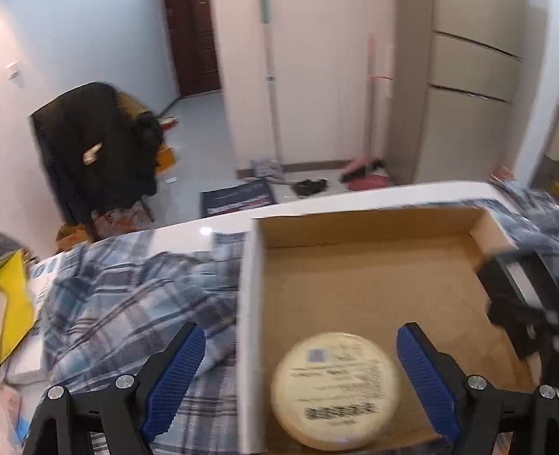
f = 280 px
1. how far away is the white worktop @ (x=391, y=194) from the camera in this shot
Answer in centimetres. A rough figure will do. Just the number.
32
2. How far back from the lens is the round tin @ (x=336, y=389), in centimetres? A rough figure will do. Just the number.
12
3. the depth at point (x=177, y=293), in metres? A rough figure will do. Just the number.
0.21
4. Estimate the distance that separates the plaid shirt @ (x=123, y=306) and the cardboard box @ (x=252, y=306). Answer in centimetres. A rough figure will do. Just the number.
12
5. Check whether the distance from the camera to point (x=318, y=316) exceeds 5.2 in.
Yes
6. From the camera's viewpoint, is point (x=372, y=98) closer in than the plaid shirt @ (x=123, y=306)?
No
